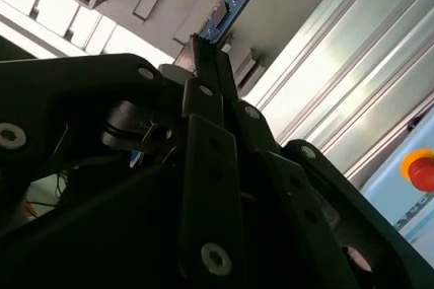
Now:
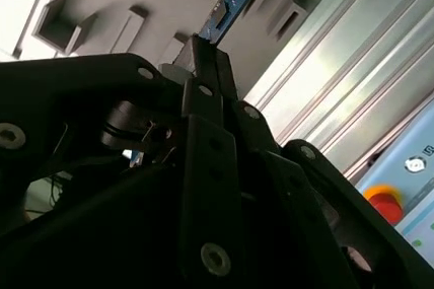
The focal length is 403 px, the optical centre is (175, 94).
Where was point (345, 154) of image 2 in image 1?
[382, 119]
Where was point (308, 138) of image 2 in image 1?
[343, 102]
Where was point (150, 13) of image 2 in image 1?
out of view
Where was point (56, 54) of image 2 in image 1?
[76, 13]
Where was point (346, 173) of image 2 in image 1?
[382, 140]
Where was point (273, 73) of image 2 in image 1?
[308, 30]
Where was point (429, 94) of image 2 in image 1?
out of view
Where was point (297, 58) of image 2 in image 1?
[335, 13]
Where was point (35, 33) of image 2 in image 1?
out of view
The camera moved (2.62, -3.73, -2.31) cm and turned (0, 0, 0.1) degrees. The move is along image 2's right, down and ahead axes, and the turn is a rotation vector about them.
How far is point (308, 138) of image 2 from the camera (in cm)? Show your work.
Same point in image 1: (343, 102)
Lens distortion: small
Without the rotation = (343, 102) rotated by (0, 0, -0.1) degrees = (343, 102)
Parallax in y = 102 - 138 = -36 px
Pixels from centre = 102 - 94 = 8 px
Depth = (focal length · move down - pixels from centre · move ahead) / parallax = (403 · (-3.73) - 8 · (-2.31)) / (-36) = (-1503.19 - (-18.48)) / (-36) = -1484.71 / (-36) = 41.2 cm
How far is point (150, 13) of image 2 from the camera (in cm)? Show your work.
Same point in image 1: out of view, so can't triangulate
Depth by eye ≈ 36.9 cm
